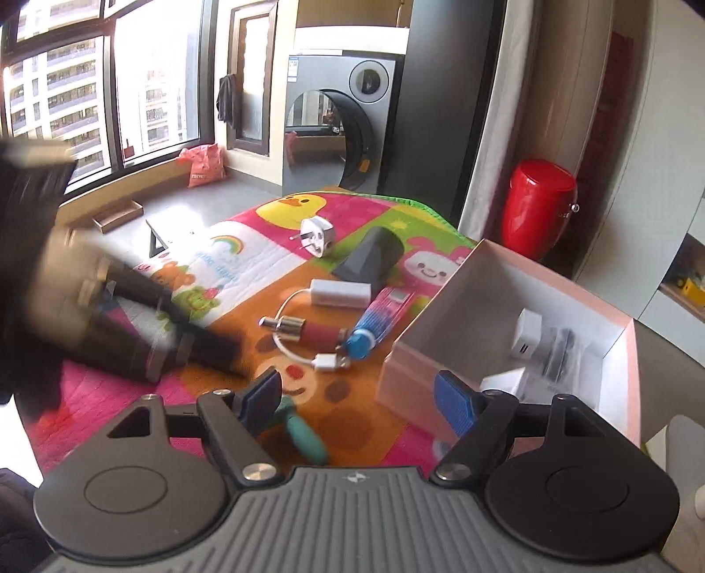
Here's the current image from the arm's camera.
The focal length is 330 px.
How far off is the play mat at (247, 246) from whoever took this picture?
Roughly 39.1 cm

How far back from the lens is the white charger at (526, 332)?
Roughly 28.1 cm

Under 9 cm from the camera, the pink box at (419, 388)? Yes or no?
No

